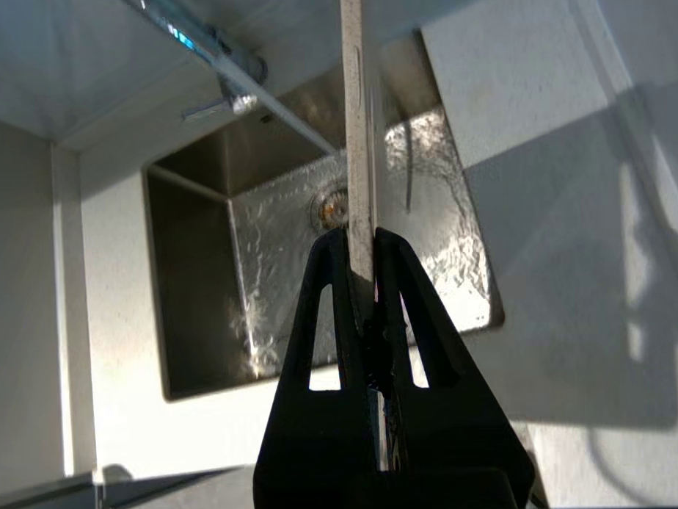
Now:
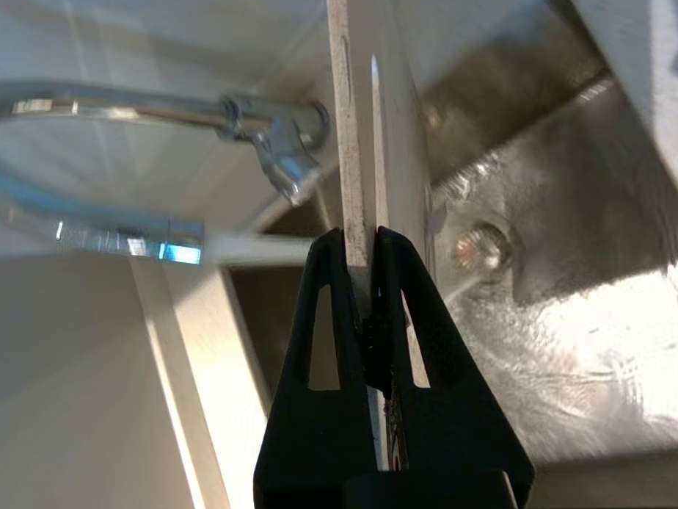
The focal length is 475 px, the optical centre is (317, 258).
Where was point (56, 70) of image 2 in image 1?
out of view
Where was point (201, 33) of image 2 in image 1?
out of view
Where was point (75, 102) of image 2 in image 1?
out of view
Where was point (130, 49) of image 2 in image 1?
out of view
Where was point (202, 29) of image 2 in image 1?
out of view
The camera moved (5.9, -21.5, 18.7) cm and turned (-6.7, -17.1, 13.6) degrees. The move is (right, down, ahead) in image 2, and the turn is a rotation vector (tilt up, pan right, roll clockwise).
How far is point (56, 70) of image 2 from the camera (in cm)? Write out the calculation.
In image 1: out of view, so can't triangulate
Depth by eye: about 41.3 cm
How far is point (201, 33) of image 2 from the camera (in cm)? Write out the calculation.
In image 1: out of view, so can't triangulate
Depth by eye: about 42.8 cm
